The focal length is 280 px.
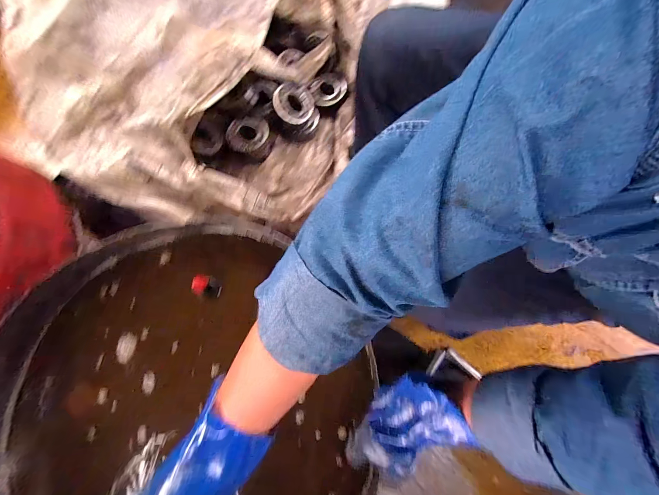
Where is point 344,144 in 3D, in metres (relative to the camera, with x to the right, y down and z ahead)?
(0.042, -0.287, 0.788)

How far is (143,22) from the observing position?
0.607 metres

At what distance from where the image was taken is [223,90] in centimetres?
65.5

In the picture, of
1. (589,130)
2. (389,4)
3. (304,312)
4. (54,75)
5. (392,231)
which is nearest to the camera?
(589,130)

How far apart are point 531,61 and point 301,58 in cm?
80.9

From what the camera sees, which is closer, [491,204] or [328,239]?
[491,204]

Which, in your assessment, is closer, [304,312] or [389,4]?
[304,312]

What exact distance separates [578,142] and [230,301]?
1.674ft

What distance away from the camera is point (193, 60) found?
0.687 meters

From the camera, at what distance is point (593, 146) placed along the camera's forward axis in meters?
0.110

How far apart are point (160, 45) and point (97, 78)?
0.501 ft

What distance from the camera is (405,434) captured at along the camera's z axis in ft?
1.036

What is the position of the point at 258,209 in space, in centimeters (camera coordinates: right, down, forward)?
(-15.2, -8.2, 60.3)

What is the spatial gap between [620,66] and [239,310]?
1.744ft

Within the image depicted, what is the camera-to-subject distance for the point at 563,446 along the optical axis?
8.92 inches

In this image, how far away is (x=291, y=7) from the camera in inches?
29.66

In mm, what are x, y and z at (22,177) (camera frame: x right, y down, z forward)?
(-593, -134, 542)

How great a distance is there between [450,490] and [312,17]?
47.17 inches

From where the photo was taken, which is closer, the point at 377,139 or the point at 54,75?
the point at 377,139

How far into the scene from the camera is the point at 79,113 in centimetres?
56.4

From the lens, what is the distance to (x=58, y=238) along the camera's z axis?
0.554 m

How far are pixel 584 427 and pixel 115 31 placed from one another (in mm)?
951

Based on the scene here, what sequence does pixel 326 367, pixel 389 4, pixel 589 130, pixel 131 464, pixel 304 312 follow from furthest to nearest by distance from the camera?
pixel 389 4 > pixel 131 464 > pixel 326 367 > pixel 304 312 > pixel 589 130
